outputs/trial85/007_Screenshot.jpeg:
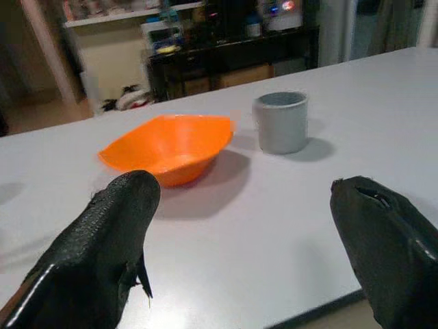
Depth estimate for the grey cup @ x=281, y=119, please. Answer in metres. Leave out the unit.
0.399

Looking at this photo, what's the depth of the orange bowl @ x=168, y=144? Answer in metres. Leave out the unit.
0.463

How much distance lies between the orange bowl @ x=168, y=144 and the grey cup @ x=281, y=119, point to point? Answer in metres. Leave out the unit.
0.189

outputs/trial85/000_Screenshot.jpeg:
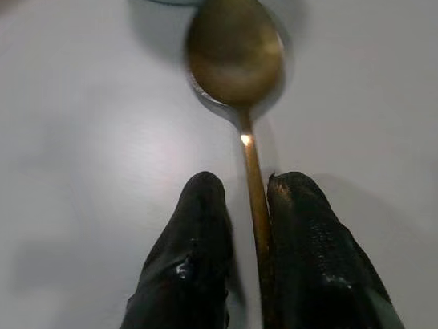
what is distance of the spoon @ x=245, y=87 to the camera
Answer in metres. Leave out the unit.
0.121

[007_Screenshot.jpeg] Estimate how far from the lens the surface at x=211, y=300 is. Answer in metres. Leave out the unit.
0.232

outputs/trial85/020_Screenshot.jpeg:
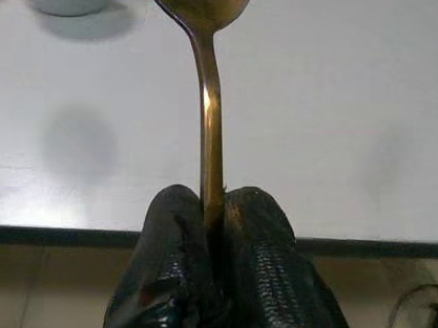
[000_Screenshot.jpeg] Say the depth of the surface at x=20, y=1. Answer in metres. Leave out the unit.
0.149

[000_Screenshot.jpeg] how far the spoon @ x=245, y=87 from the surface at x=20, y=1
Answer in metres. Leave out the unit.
0.115

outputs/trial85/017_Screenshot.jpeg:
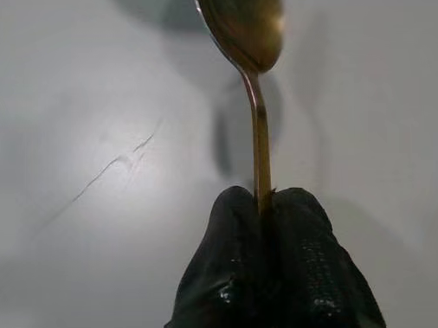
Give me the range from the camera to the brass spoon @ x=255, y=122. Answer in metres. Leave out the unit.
0.117

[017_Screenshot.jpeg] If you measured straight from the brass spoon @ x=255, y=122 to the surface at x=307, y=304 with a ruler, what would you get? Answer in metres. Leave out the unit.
0.068

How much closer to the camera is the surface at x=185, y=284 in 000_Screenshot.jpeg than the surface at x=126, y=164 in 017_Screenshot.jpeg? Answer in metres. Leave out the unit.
0.062

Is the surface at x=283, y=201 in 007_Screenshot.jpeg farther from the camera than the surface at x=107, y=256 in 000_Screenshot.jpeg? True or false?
True.

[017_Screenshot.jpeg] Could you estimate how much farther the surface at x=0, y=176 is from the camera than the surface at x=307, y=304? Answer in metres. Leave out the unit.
0.061

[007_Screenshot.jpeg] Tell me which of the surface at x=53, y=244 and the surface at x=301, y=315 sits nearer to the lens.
surface at x=53, y=244

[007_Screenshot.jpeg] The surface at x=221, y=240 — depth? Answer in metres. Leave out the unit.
0.290

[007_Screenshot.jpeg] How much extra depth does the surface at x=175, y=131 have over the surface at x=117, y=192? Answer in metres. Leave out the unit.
0.392

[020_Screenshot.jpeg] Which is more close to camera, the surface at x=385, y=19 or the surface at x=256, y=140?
surface at x=256, y=140

